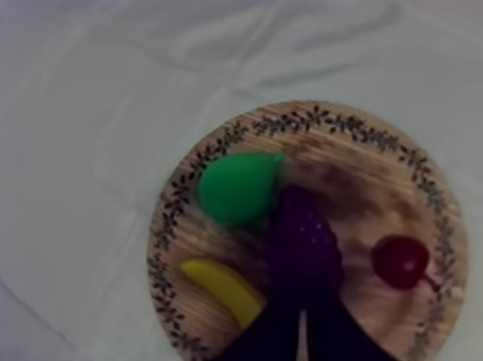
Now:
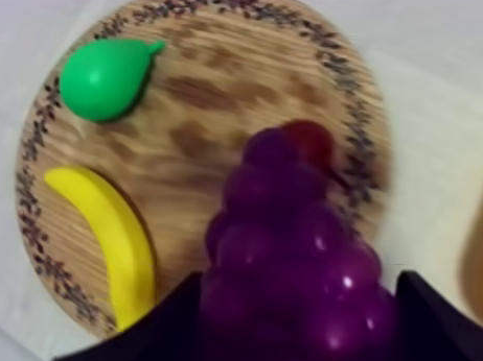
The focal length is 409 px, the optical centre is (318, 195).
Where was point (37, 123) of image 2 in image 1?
[166, 216]
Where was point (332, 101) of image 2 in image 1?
[425, 217]
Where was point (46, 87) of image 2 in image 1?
[172, 183]
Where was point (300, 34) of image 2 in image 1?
[399, 158]
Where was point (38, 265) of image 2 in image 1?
[174, 339]
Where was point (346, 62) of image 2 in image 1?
[434, 184]
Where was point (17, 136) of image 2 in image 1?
[147, 225]
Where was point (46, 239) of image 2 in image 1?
[182, 318]
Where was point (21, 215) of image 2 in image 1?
[156, 296]
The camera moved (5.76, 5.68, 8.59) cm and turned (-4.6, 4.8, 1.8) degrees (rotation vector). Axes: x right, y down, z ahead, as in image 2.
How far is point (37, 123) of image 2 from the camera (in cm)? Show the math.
In image 1: (166, 216)
Lens distortion: too large to triangulate
Depth by eye ≈ 28.1 cm
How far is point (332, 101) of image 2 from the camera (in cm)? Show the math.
In image 1: (425, 217)
Lens distortion: small
With the camera's turn undone = (425, 217) rotated by (4.6, -4.8, -1.8) degrees = (389, 181)
Shift in y = 181 - 101 = 80 px
Pixels from centre = 181 - 195 = -14 px
Depth = (focal length * move down - pixels from centre * move ahead) / shift = (409 * 5.68 - (-14) * 8.59) / 80 = (2323.12 - (-120.26)) / 80 = 2443.38 / 80 = 30.5 cm
